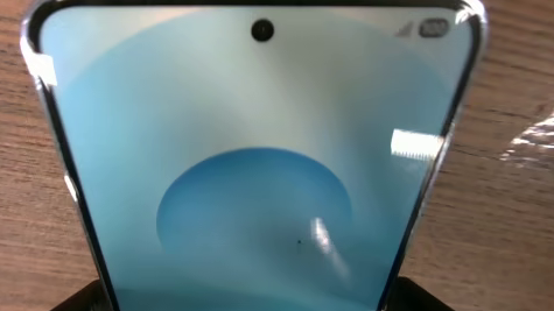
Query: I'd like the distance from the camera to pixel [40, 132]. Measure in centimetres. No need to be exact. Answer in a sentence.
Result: The camera is separated from pixel [40, 132] by 10 cm.
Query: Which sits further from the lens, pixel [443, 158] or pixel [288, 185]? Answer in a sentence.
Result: Looking at pixel [288, 185] and pixel [443, 158], the one further back is pixel [443, 158].
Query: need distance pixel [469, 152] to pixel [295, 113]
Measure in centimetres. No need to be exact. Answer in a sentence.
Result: A straight line from pixel [469, 152] to pixel [295, 113] would be 6 cm long.
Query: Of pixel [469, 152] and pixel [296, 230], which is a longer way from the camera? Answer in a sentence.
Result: Given pixel [469, 152] and pixel [296, 230], the farther one from the lens is pixel [469, 152].
